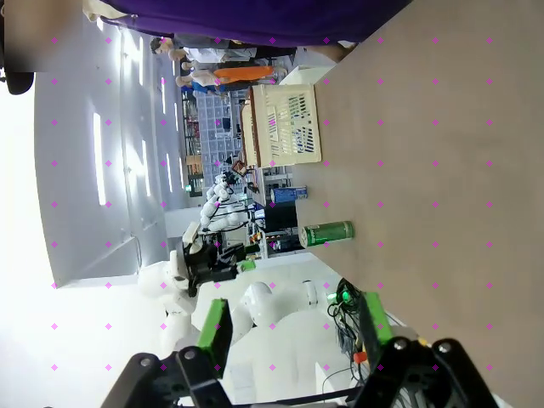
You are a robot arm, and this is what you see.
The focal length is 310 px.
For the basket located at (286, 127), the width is 17.7 cm.
